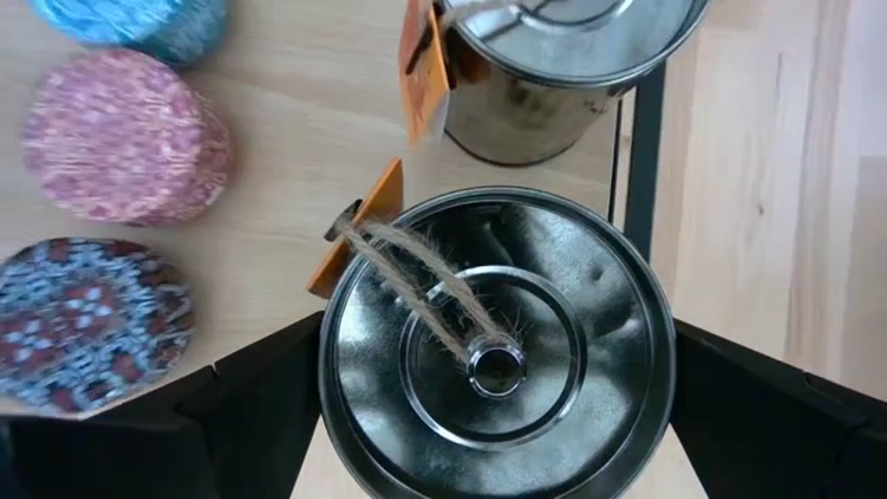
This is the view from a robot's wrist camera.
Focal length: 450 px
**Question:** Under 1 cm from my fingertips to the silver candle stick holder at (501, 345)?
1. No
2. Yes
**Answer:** 1. No

